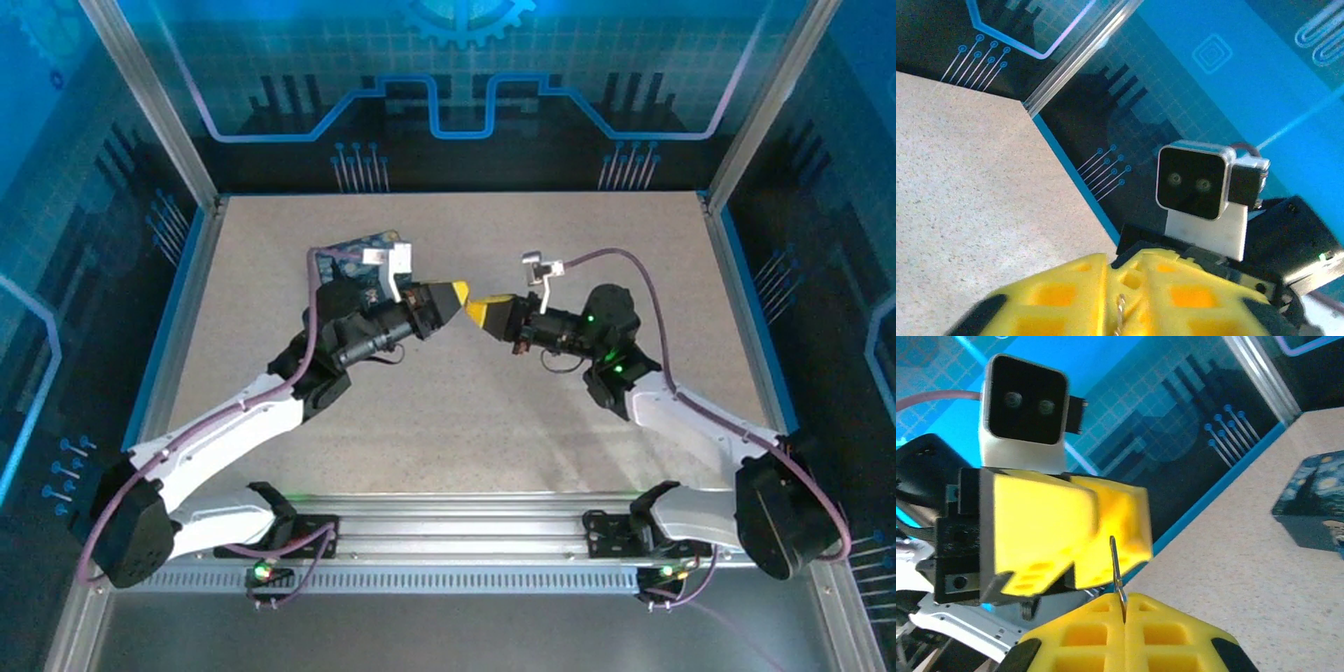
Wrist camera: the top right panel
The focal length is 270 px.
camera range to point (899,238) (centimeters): 33.8
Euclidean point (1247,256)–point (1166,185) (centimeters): 9.7
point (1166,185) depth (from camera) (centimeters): 17.3
